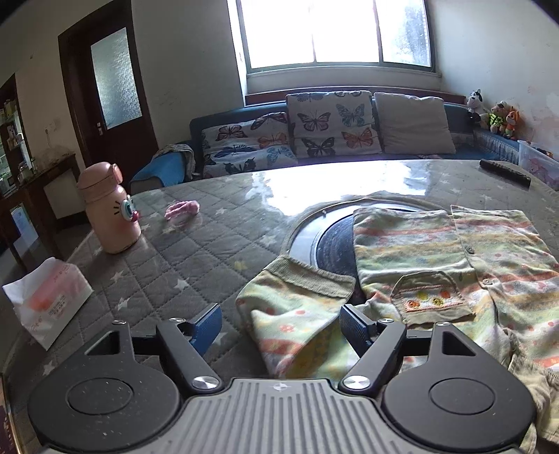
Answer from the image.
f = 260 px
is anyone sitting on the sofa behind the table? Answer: No, nobody's there.
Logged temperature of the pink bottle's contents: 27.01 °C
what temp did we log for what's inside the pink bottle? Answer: The contents of the pink bottle were logged at 27.01 °C.
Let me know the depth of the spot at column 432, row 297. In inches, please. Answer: 9.3
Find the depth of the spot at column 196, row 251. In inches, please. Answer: 14.1
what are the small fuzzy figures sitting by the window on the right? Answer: They look like stuffed toys.
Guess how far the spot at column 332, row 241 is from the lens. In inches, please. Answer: 13.6
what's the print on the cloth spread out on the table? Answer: It has a floral print in pink and green on a pale background.
